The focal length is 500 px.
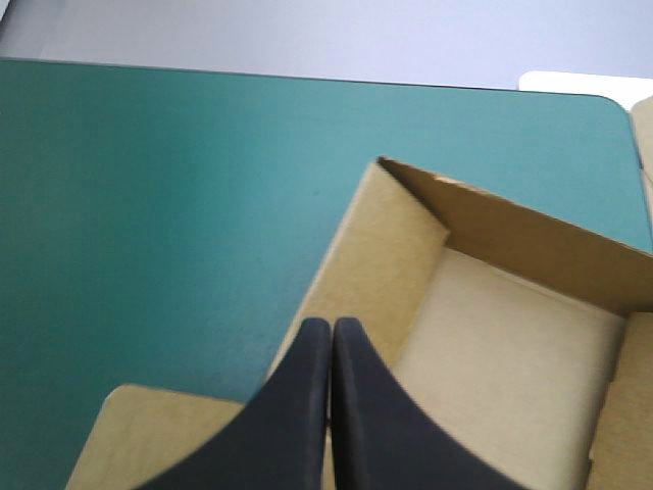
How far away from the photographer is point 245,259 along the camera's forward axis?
1.521 feet

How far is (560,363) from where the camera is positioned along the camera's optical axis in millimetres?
412

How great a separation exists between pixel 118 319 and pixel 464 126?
37.6cm

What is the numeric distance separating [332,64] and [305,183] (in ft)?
0.482

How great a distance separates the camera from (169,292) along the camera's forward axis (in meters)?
0.455

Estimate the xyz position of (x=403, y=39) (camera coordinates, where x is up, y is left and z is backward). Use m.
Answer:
(0.199, -0.086, -0.554)

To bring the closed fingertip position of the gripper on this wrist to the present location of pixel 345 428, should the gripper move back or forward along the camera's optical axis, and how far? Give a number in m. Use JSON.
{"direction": "back", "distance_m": 0.040}

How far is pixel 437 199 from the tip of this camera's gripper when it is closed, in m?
0.255

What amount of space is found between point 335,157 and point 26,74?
366mm

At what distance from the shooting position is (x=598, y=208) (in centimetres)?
46.5

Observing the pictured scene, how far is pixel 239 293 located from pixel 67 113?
0.284 meters

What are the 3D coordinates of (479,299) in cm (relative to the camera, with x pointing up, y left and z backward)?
(-6.8, -13.3, -43.7)

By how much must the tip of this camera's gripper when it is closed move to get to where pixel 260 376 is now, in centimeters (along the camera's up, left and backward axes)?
(-9.7, 5.5, -29.8)

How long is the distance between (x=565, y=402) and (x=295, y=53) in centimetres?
42.5

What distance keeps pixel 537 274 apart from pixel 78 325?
39.3cm

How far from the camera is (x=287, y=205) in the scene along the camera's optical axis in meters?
0.485

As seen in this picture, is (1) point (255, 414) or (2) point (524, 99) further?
(2) point (524, 99)

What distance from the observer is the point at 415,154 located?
500mm

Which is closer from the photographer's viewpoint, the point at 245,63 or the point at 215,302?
the point at 215,302

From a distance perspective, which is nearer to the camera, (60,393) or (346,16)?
(60,393)

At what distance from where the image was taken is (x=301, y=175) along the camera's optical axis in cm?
49.9

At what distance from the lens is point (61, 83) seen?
563 mm

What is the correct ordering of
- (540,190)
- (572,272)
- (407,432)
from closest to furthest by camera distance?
(407,432), (572,272), (540,190)

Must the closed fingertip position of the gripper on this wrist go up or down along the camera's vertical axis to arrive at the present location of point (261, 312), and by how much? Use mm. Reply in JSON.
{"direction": "down", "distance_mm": 48}

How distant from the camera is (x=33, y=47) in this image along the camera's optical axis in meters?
0.597

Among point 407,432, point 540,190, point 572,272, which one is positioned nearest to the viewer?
point 407,432

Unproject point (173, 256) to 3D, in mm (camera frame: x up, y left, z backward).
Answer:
(-33, 140, -469)
